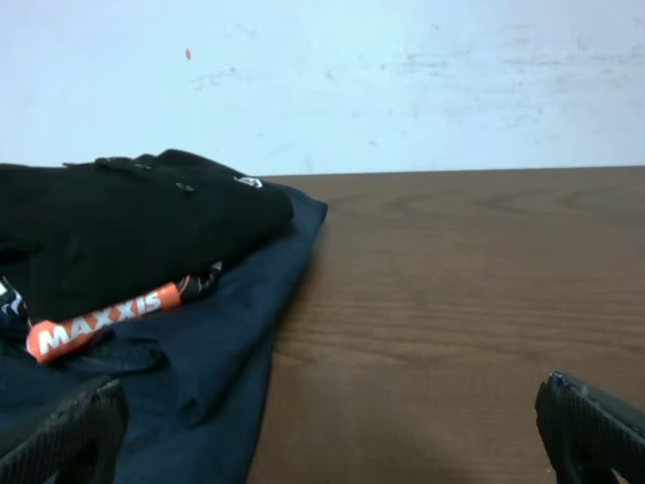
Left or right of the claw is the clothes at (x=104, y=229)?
Left, no doubt.
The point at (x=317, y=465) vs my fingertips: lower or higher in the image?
In the image, the point at (x=317, y=465) appears lower than the fingertips.
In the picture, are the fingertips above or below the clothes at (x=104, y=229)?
The fingertips appear below the clothes at (x=104, y=229) in the picture.
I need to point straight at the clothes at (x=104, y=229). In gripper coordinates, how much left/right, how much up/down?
Shift 13.5 cm to the left and 3.3 cm down.
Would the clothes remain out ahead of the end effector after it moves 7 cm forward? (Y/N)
Y.
